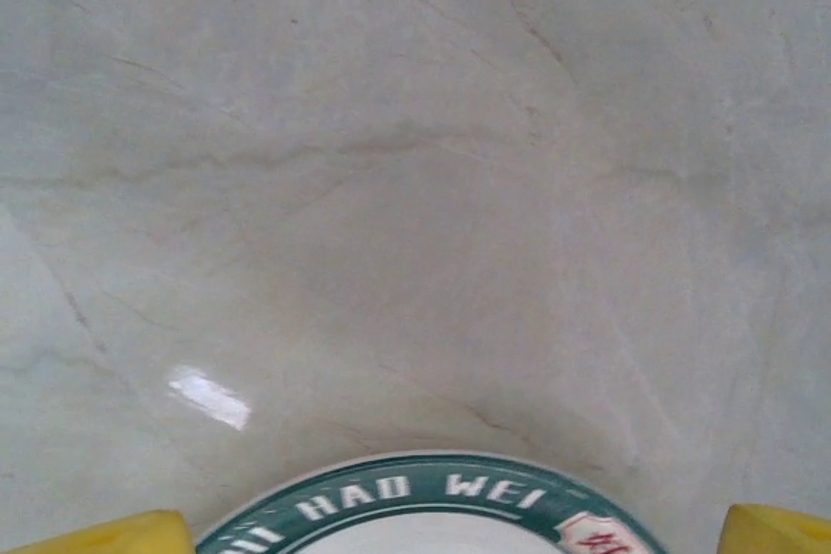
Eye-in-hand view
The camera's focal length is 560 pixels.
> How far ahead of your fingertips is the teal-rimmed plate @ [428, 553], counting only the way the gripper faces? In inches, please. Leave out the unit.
2.3
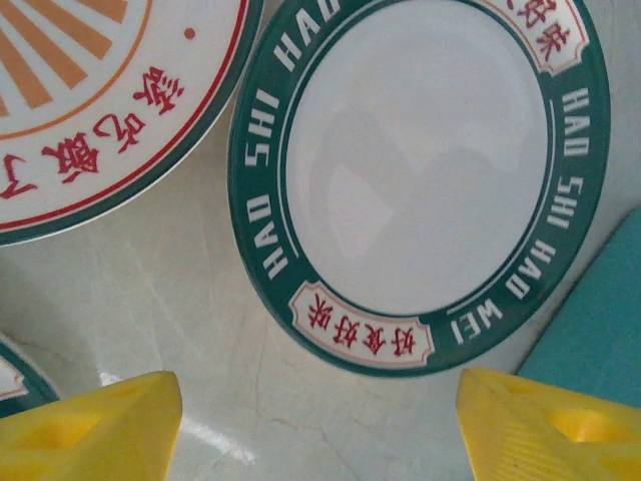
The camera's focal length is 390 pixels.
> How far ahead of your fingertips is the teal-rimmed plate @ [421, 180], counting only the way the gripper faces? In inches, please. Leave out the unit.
4.0
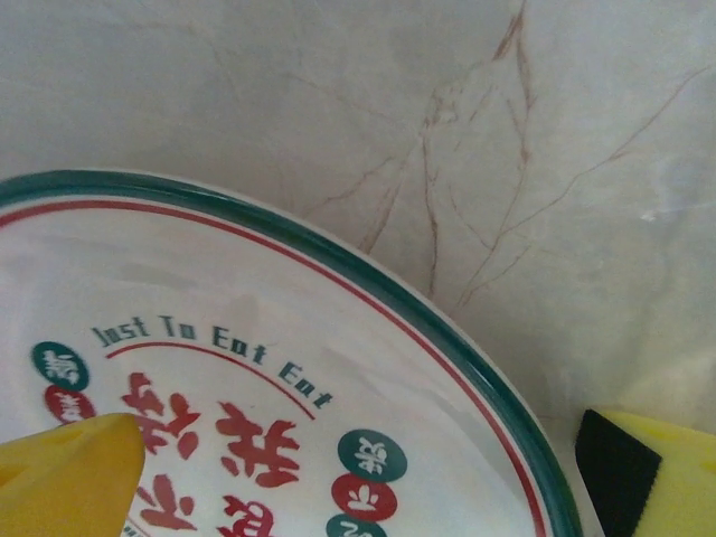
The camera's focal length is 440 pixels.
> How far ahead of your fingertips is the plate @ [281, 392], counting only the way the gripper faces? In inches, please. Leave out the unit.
0.3
